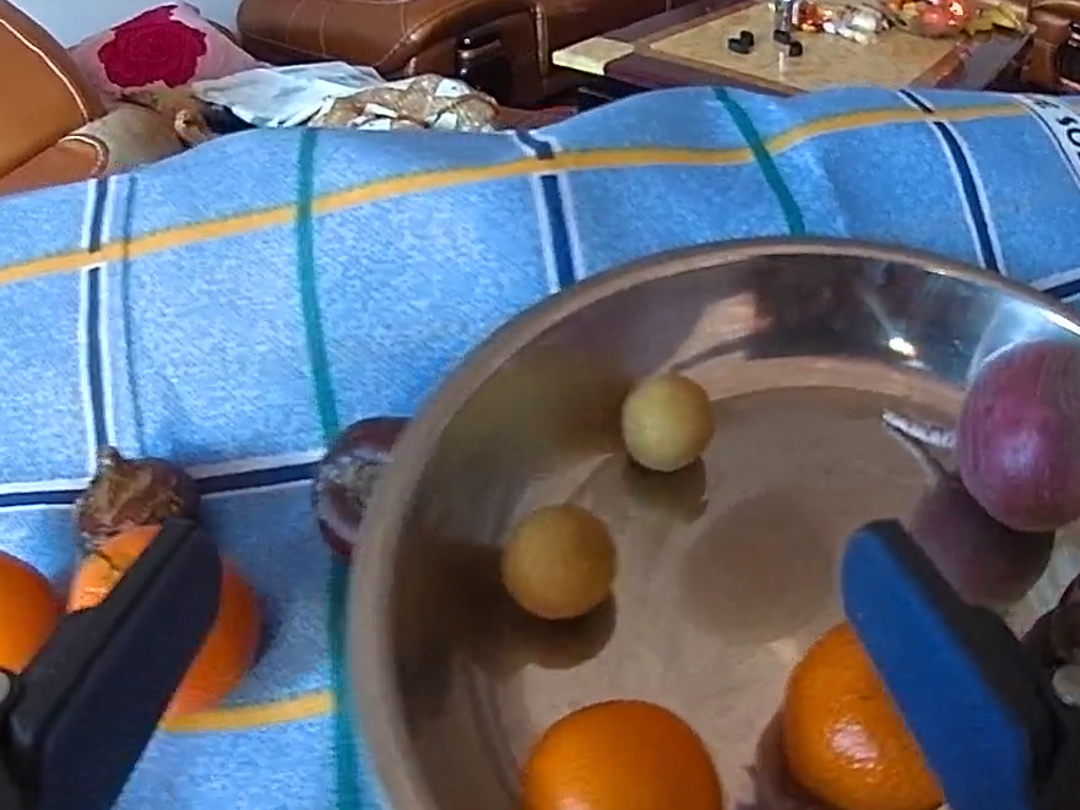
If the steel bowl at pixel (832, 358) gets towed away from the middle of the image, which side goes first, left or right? right
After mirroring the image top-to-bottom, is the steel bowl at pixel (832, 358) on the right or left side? right
